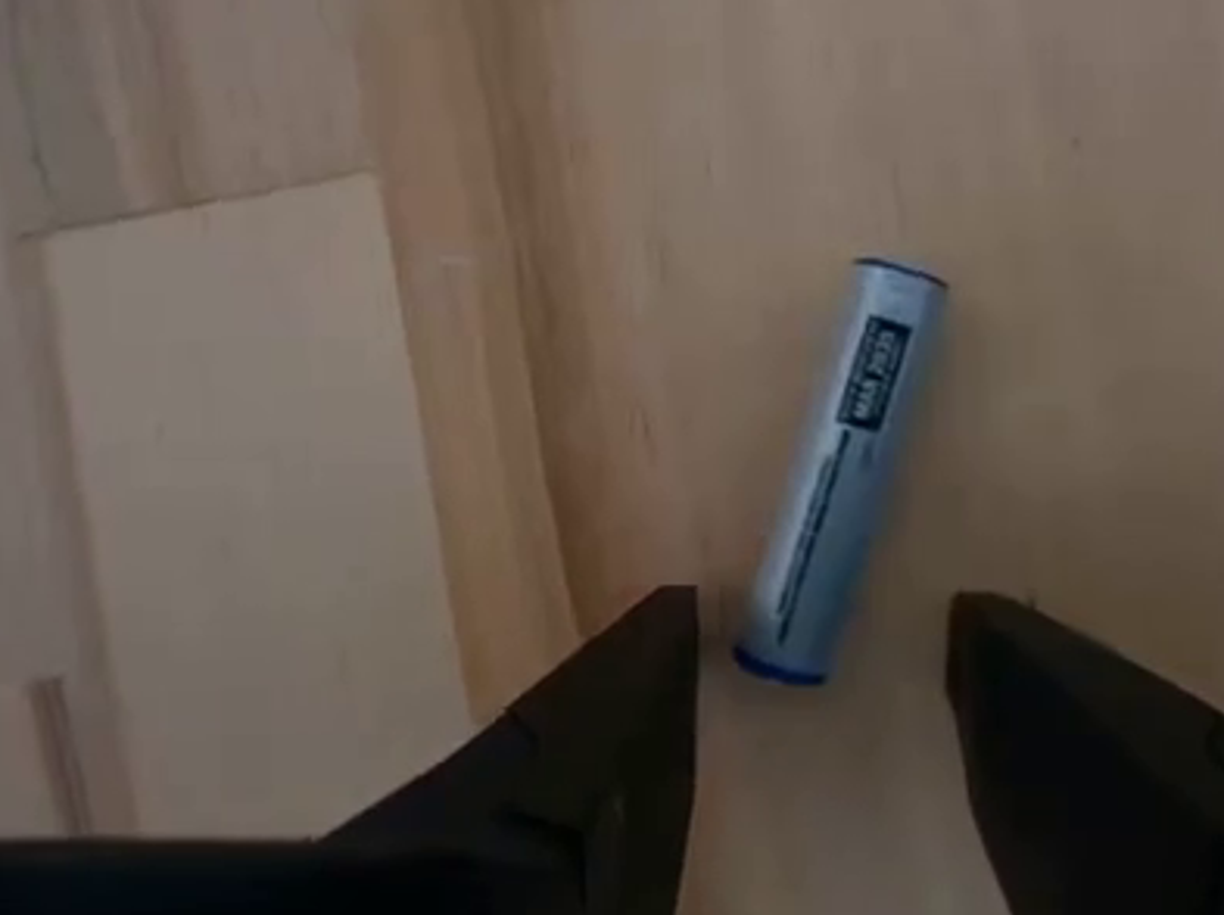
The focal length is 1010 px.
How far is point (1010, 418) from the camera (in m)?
0.100
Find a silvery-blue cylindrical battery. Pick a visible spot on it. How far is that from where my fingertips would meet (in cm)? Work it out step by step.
Where the fingertips would meet: at (820, 633), depth ≈ 11.0 cm
Silvery-blue cylindrical battery: at (848, 474), depth ≈ 9.8 cm
Forward = object depth - fingertip depth = 9.8 - 11.0 = -1.2 cm
Right of the fingertips ≈ 0.2 cm
Down from the fingertips ≈ -1.7 cm
Straight-line distance = sqrt(forward^2 + right^2 + down^2) = sqrt((-1.2)^2 + 0.2^2 + (-1.7)^2) = 2.1 cm
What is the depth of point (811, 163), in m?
0.099
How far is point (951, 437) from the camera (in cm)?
10.0
